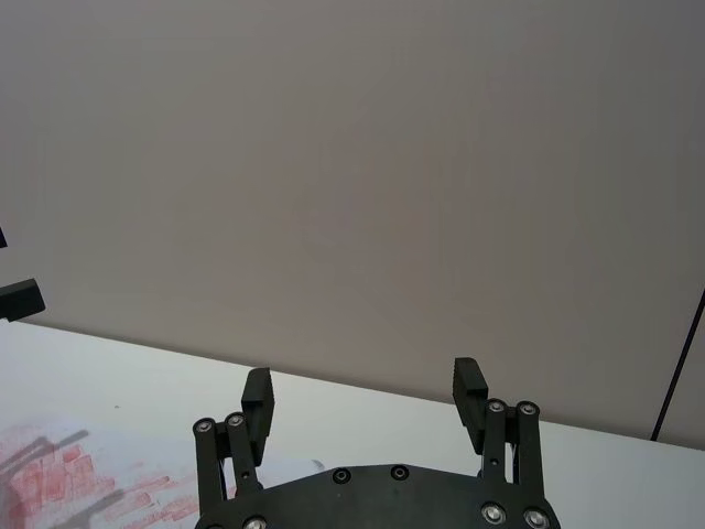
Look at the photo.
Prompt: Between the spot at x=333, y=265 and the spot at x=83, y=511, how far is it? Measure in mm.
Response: 275 mm

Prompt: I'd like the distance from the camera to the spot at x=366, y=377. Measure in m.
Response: 0.45 m

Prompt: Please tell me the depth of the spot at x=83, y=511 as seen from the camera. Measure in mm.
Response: 319 mm

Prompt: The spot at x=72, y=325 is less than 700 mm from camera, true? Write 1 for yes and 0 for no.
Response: 1

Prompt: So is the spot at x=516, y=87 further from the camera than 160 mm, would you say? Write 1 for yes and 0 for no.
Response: 1

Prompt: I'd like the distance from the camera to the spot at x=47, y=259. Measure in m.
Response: 0.53 m

